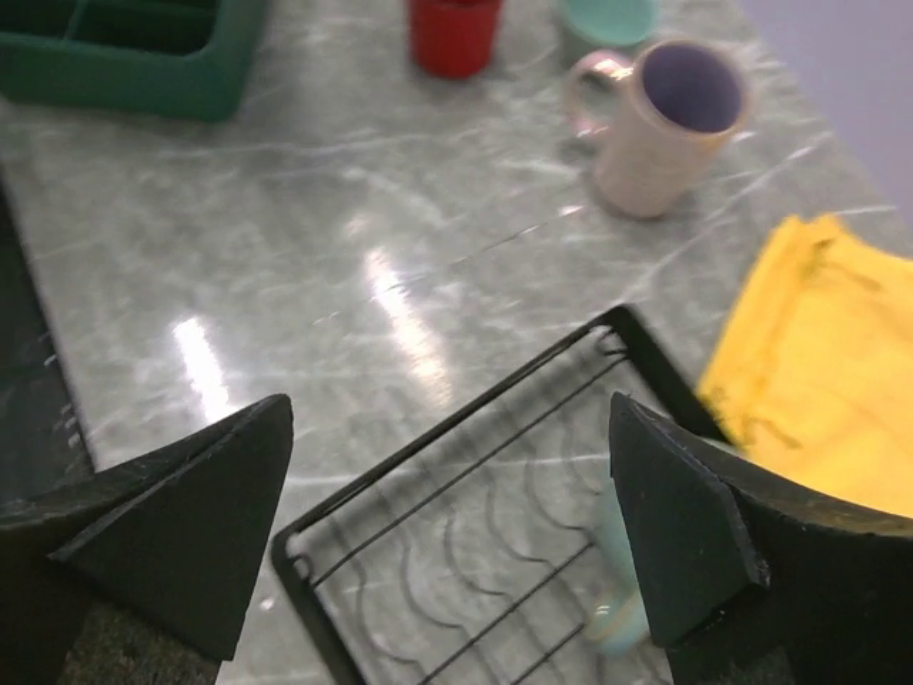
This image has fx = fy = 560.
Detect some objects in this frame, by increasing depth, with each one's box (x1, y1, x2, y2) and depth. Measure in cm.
light green cup: [583, 461, 649, 656], 36.1 cm
black wire dish rack: [271, 305, 720, 685], 37.9 cm
green plastic bin: [0, 0, 267, 121], 40.8 cm
yellow cloth: [699, 215, 913, 518], 42.9 cm
pink mug: [565, 40, 750, 218], 43.8 cm
red cup: [408, 0, 504, 78], 47.4 cm

